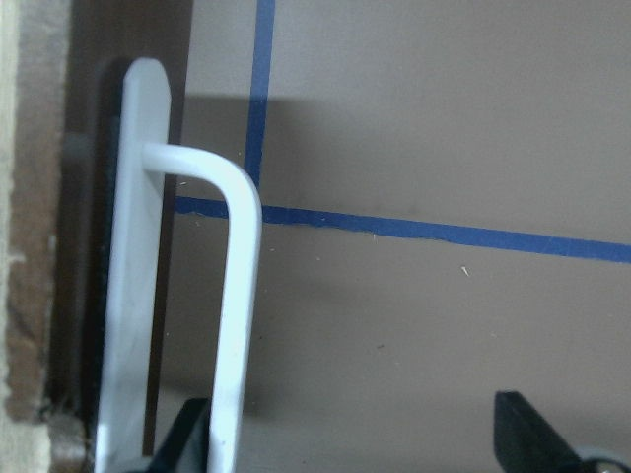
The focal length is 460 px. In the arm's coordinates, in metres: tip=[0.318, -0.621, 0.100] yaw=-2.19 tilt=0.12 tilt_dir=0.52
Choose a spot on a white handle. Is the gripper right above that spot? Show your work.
White handle: pixel (237, 256)
Spot straight below the gripper: (358, 331)
Error right in the picture ≈ -0.032 m
Error up in the picture ≈ 0.055 m
Picture right, in the arm's axes = (cos(yaw), sin(yaw)) = (cos(-2.19), sin(-2.19)) = (-0.580, -0.814)
Picture up, in the arm's axes = (-sin(yaw), cos(yaw)) = (0.814, -0.580)
Move = error right * picture right + error up * picture up = -0.032 * (-0.580, -0.814) + 0.055 * (0.814, -0.580) = (0.063, -0.006) m
New position = tip + move = (0.318, -0.621) + (0.063, -0.006) = (0.381, -0.627) m
Distance to move = sqrt(0.063^2 + (-0.006)^2) = 0.063 m
Lined up (within 0.02 m)? 0.063 >= 0.02, so no
